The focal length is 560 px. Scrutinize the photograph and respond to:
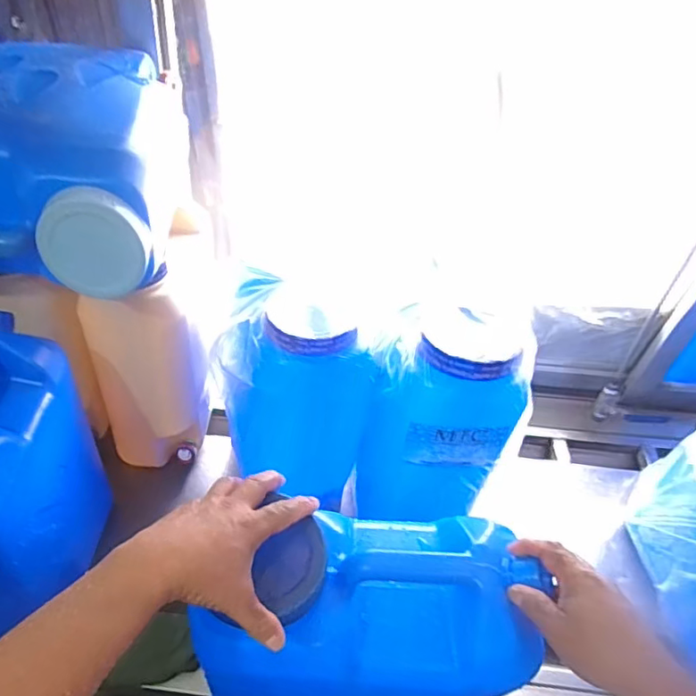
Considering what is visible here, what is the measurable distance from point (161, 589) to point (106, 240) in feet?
1.383

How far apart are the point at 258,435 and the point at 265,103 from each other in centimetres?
117.9

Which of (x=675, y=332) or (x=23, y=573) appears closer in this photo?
(x=23, y=573)

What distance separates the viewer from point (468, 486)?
0.812m

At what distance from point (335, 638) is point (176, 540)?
0.191 metres

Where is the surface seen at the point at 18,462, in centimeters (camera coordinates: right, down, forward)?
(-39.4, 13.5, 58.9)

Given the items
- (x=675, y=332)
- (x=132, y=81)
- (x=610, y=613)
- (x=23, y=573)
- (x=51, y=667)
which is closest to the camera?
(x=51, y=667)

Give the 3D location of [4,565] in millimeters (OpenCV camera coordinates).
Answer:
(-400, 250, 549)

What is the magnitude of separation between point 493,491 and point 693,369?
527 mm

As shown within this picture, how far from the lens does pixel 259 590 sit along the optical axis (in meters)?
0.430

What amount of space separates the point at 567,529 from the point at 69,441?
3.291 feet

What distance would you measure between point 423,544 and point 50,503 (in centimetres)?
46.7

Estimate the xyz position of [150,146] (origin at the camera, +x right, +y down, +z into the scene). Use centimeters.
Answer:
(-26.2, -24.9, 73.9)

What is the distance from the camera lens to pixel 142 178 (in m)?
0.670

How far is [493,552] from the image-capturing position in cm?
50.3

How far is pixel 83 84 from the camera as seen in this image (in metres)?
0.738

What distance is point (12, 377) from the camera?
67.7 centimetres

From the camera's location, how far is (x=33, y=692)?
27.3 centimetres

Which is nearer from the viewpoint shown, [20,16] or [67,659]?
[67,659]

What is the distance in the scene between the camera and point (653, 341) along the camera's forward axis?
4.188 ft

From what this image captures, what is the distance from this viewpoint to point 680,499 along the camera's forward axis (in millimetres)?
940

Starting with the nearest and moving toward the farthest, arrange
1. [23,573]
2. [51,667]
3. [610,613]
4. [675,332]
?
[51,667], [610,613], [23,573], [675,332]

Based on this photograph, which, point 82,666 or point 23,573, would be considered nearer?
point 82,666
